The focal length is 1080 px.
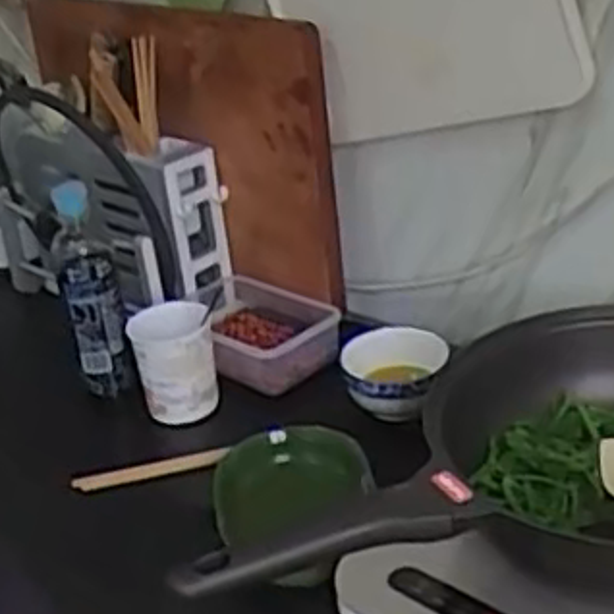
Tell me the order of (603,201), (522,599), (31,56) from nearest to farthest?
1. (522,599)
2. (603,201)
3. (31,56)

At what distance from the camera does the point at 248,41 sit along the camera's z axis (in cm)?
105.1

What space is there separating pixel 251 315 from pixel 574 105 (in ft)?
1.54

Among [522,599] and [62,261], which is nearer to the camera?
[522,599]

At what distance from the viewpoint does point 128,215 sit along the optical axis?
1173mm

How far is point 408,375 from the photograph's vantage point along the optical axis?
105.3cm

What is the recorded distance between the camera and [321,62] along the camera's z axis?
3.398 ft

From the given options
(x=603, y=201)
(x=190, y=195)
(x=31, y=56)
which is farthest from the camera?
(x=31, y=56)

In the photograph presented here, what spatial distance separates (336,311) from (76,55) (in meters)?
0.42

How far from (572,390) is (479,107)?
0.914ft

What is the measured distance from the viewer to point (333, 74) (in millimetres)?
1083

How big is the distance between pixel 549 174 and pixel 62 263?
18.98 inches

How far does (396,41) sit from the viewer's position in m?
1.04

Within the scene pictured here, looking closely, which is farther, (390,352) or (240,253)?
(240,253)

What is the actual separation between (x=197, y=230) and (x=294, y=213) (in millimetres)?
121

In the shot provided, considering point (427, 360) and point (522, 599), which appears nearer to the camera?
point (522, 599)

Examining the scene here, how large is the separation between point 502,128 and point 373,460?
0.33 m

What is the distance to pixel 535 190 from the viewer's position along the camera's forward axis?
102.5 centimetres

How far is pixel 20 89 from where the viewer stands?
1.17 meters

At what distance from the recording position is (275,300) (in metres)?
1.20

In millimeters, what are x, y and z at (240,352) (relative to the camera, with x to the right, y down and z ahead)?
(-68, 46, 1123)

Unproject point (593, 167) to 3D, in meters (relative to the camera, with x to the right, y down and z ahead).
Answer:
(0.257, -0.125, 0.956)

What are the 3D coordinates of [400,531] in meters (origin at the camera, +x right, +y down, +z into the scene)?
(0.063, 0.150, 0.728)
